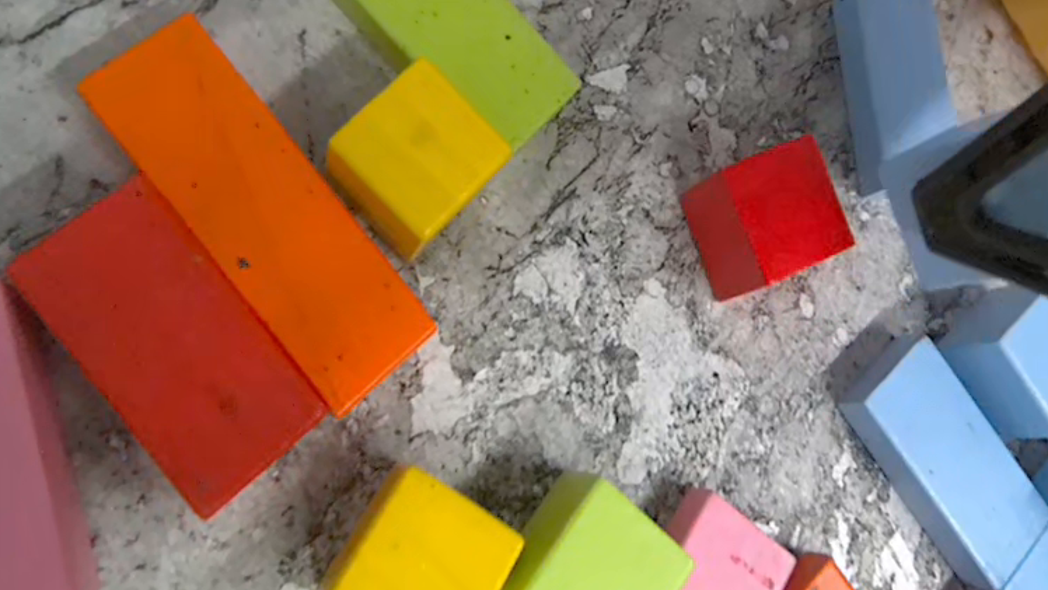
Does the yellow cube measure wider than 0.81 in across?
Yes
Let me know the depth of the green bar. (in inches) Round it. Leave out the unit.
9
